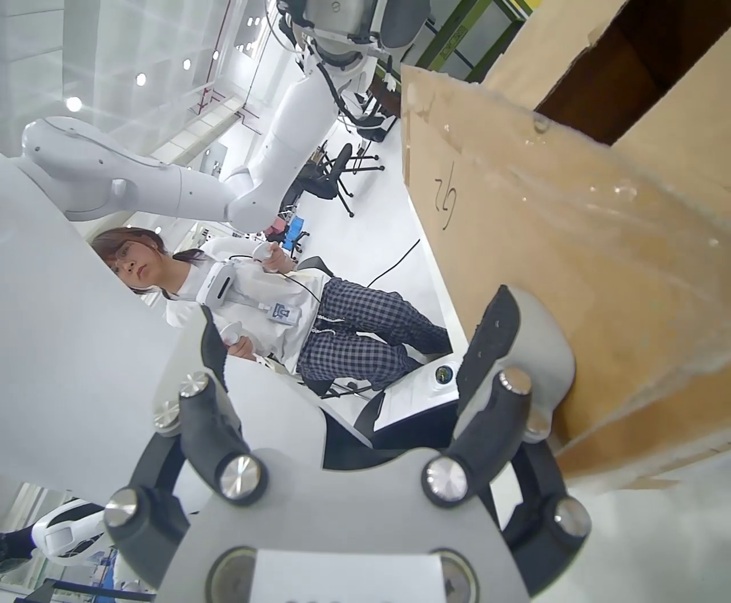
Q: how far away is the spot at (497,403) from the camera in this shot
(A) 125 mm (B) 68 mm
A: (B)
Q: What's the camera depth reading for the spot at (152,349)?
(A) 310 mm (B) 146 mm (C) 69 mm
A: (A)
Q: I need the actual distance from the spot at (124,350) to the spot at (115,46), not the on-screen one.
(A) 5557 mm (B) 9071 mm
A: (A)
Q: What is the depth value of the spot at (115,46)?
(A) 3350 mm (B) 1773 mm
A: (A)
